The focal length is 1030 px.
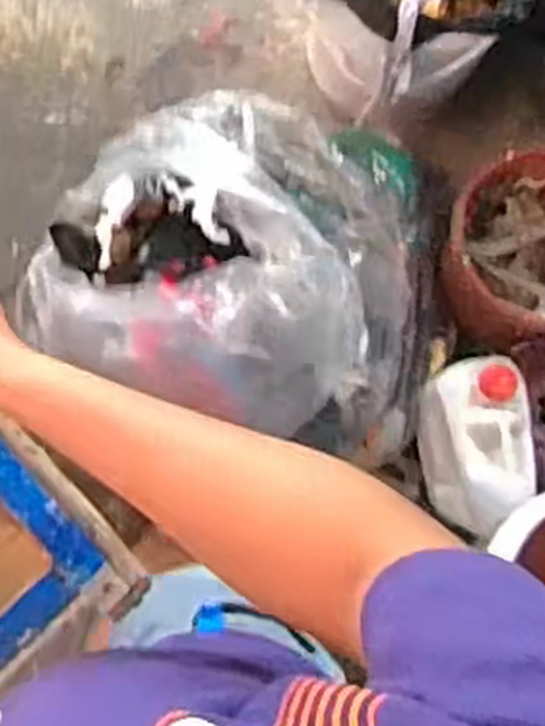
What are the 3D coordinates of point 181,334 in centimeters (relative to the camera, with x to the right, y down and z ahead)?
(-11.2, -3.6, 126.4)

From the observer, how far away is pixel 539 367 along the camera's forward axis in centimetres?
136.9

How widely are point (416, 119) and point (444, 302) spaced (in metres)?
0.258

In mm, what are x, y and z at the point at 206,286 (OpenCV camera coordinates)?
(-81, -95, 1267)

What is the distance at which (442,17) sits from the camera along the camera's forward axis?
51.49 inches

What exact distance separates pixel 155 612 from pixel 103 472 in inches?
9.38

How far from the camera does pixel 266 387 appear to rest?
1.256 m

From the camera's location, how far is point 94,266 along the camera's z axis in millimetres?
1432

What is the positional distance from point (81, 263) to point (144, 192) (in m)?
0.135

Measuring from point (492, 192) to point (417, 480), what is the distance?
0.407 meters

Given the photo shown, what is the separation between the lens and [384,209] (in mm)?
1401

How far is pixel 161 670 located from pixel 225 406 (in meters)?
0.741

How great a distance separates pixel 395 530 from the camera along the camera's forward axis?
0.486 meters

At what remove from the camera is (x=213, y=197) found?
1385 mm

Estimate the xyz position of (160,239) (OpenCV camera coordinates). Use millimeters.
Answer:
(-155, -170, 1401)

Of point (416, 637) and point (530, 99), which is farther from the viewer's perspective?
point (530, 99)

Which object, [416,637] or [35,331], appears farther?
[35,331]

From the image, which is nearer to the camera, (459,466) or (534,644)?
(534,644)

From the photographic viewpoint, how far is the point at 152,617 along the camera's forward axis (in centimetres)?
75.7

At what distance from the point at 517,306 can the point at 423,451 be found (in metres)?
0.239

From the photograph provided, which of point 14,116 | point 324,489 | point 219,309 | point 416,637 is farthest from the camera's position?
point 14,116

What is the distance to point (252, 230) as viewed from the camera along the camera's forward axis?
136.8 centimetres

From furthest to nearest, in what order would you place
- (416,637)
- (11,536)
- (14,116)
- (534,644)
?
(14,116)
(11,536)
(416,637)
(534,644)
